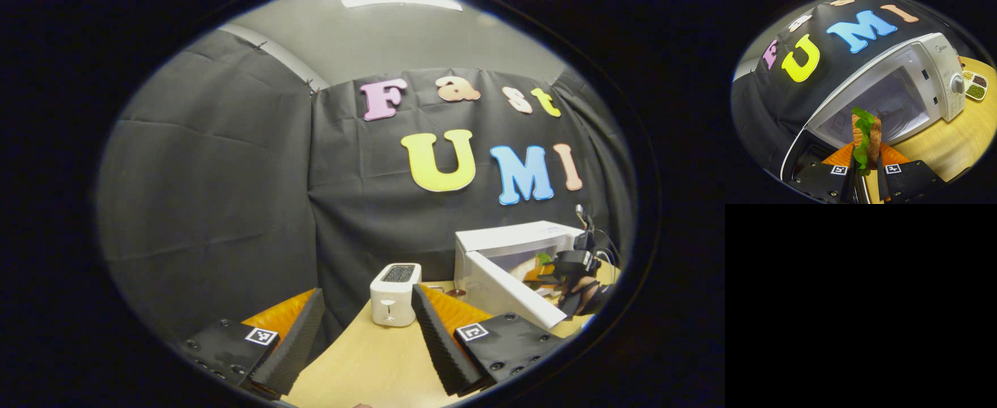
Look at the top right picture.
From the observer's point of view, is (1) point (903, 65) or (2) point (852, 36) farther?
(2) point (852, 36)

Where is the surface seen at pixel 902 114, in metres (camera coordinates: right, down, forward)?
(0.129, 0.044, 0.255)

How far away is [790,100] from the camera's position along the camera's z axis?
523 millimetres

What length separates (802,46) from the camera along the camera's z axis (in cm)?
36.3

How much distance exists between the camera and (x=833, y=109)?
175 millimetres

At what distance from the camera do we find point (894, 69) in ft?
0.42

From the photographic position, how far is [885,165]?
0.232ft

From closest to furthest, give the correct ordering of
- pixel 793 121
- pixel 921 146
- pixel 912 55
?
1. pixel 912 55
2. pixel 921 146
3. pixel 793 121

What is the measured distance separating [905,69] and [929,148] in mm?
211

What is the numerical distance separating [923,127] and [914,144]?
0.193ft

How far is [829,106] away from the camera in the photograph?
170mm

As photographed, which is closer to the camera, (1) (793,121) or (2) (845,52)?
(2) (845,52)

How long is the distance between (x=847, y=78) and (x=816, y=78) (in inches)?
7.36

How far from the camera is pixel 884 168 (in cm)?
6.1

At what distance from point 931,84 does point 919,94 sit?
0.122ft

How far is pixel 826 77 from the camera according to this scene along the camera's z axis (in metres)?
0.46

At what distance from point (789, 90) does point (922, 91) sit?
0.73m

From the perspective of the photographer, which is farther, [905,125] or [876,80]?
[905,125]

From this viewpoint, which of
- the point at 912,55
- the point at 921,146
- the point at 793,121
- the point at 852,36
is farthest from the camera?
the point at 793,121

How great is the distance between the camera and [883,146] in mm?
115

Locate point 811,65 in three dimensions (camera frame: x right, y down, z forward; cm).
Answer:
(-28.7, -23.6, 42.0)

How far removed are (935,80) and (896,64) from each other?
8.6 centimetres

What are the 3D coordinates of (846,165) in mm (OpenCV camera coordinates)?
(-16, 75, 71)
